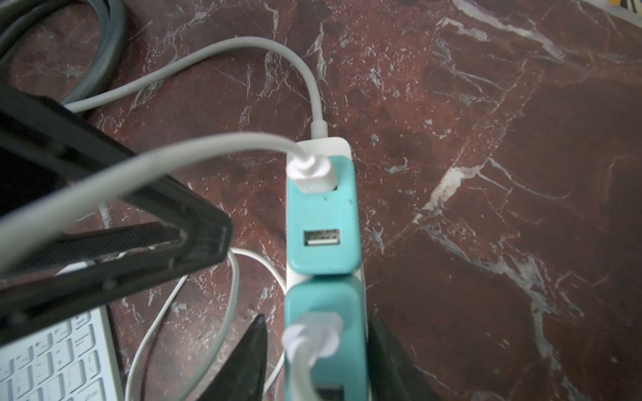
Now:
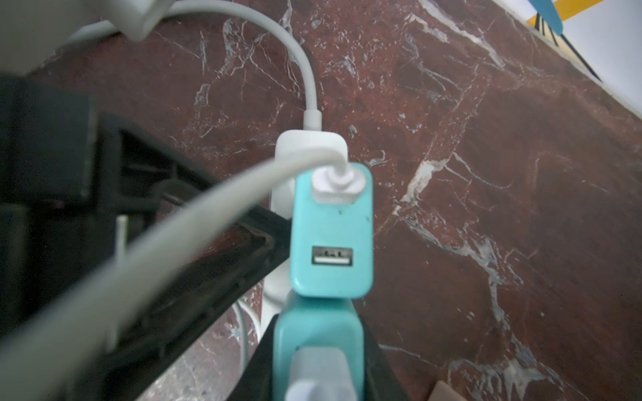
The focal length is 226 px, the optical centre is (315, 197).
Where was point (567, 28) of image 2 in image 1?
out of view
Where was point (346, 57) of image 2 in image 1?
[372, 70]
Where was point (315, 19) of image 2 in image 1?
[344, 39]
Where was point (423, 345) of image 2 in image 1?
[441, 366]
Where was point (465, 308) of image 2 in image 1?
[497, 334]
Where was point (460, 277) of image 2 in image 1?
[492, 298]
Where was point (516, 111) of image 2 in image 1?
[580, 107]
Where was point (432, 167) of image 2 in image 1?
[462, 174]
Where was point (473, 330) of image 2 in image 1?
[507, 361]
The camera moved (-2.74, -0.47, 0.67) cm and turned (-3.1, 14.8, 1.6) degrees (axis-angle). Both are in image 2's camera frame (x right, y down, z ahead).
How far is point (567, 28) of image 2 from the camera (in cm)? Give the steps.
Same point in image 1: out of view, so can't triangulate
Depth by eye ≈ 19.7 cm
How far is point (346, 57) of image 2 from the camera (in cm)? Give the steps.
Same point in image 1: (372, 70)
Lens distortion: small, but non-square pixels can throw off triangulation
Depth by eye ≈ 16.8 cm
